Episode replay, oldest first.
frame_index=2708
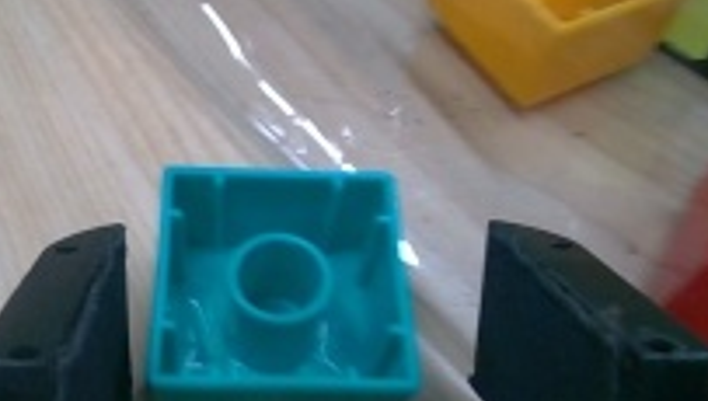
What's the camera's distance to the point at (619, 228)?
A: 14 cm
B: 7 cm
A: 14 cm
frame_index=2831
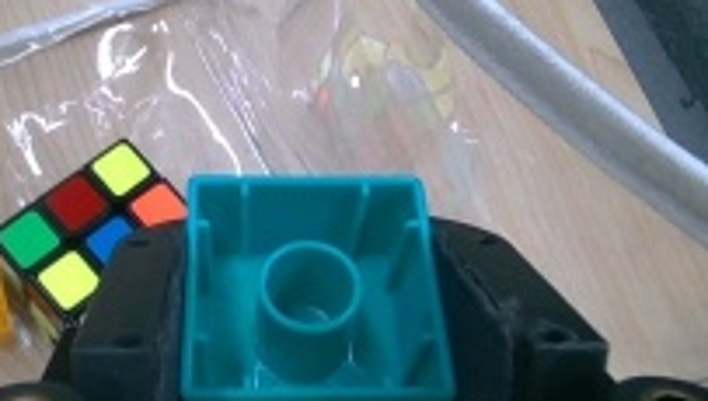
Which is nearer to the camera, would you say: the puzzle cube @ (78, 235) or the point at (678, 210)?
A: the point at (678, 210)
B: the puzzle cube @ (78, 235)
A: the point at (678, 210)
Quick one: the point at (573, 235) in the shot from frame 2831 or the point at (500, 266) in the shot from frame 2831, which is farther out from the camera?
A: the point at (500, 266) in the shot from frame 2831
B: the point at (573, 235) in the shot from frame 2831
B: the point at (573, 235) in the shot from frame 2831
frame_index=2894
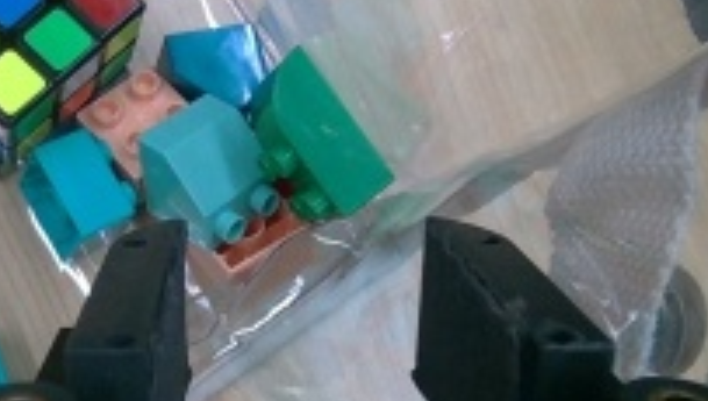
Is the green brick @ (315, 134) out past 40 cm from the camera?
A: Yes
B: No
B: No
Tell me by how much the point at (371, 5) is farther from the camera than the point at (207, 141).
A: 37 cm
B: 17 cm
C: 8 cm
C: 8 cm
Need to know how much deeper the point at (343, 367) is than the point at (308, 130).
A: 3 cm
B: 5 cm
B: 5 cm
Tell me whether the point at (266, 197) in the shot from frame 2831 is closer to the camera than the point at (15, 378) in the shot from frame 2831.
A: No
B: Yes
B: Yes
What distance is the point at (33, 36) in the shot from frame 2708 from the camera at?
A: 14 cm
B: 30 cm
A: 14 cm
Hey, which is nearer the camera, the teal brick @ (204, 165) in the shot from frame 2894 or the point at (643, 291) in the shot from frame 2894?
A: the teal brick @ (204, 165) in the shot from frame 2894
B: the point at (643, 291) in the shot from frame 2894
B: the point at (643, 291) in the shot from frame 2894
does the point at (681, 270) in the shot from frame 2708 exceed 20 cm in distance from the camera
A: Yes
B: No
B: No
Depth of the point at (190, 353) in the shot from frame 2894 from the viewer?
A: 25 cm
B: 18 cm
A: 25 cm
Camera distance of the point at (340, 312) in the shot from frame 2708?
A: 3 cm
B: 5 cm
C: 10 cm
C: 10 cm
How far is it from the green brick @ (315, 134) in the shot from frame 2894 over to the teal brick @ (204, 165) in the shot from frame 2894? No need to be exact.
3 cm.
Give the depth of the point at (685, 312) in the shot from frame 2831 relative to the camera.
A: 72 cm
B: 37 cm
B: 37 cm
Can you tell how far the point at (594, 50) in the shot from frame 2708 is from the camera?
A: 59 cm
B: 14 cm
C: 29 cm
B: 14 cm
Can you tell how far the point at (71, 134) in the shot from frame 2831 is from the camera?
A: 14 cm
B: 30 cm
B: 30 cm
